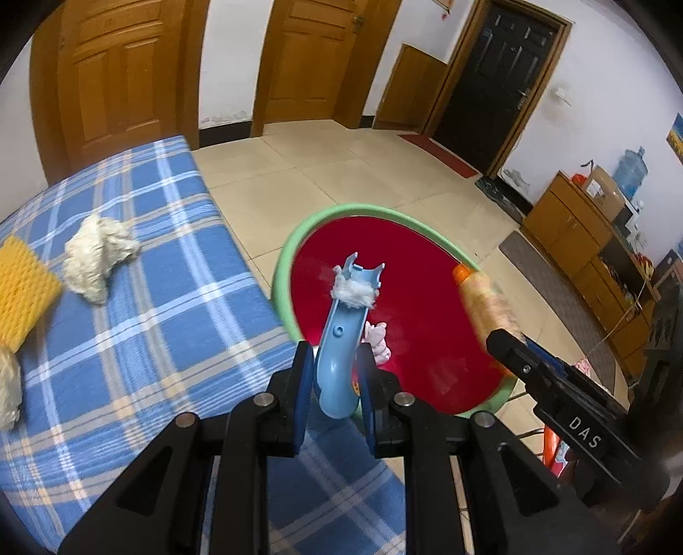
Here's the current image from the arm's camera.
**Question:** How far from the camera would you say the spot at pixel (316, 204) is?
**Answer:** The camera is 45.7 in from the spot at pixel (316, 204).

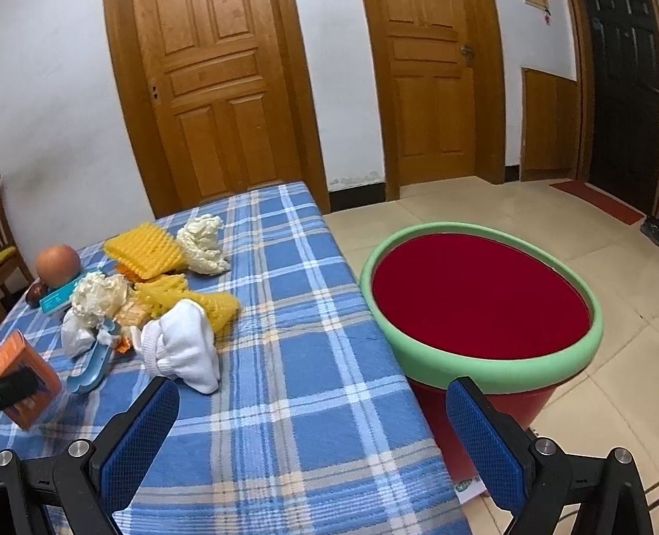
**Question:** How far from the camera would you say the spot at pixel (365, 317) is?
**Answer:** The camera is 9.1 in from the spot at pixel (365, 317).

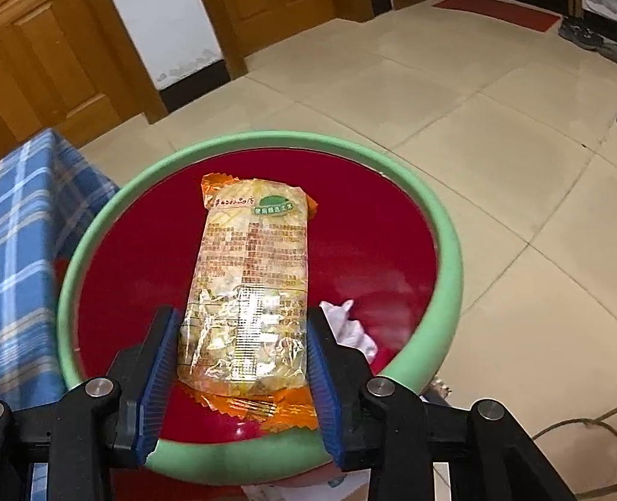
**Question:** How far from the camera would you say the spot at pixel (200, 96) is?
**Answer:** The camera is 62.9 in from the spot at pixel (200, 96).

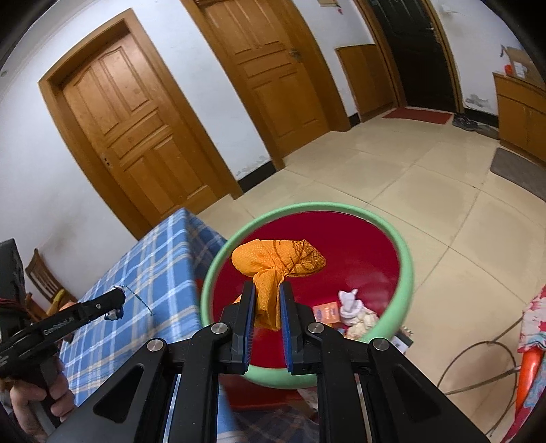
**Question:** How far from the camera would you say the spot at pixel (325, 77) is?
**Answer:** The camera is 61.8 in from the spot at pixel (325, 77).

